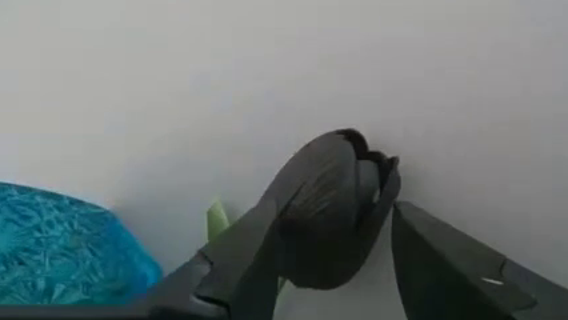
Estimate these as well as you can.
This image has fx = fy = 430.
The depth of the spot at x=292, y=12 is 15.0 cm.
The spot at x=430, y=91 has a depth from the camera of 12.7 cm.
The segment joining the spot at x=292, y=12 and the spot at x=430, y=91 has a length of 5.6 cm.
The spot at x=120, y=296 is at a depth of 14.4 cm.
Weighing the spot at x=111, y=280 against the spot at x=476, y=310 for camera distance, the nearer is the spot at x=476, y=310.
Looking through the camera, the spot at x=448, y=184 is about 12.4 cm away.
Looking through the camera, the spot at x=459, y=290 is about 7.1 cm away.
